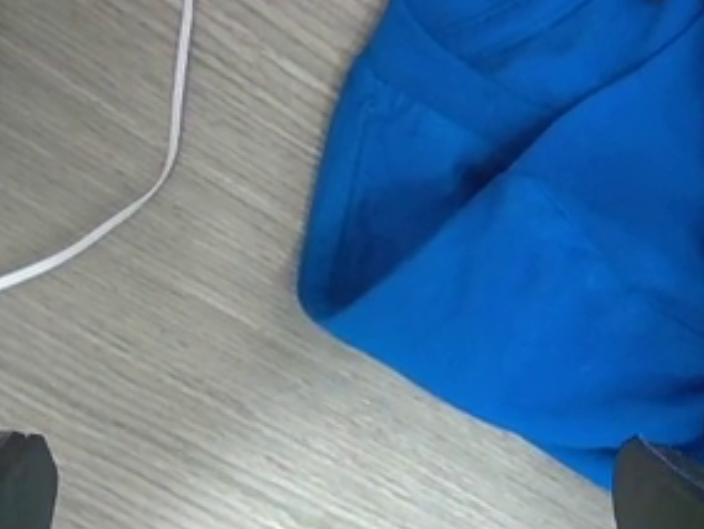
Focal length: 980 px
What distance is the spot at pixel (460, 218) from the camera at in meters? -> 0.250
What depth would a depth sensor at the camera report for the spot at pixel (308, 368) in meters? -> 0.275
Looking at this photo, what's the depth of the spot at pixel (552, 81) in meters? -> 0.275
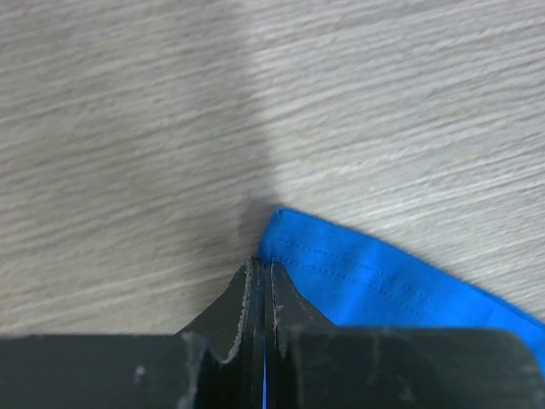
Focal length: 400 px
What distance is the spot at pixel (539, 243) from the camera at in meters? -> 0.168
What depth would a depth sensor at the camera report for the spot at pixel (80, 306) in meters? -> 0.145
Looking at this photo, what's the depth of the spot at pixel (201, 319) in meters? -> 0.086
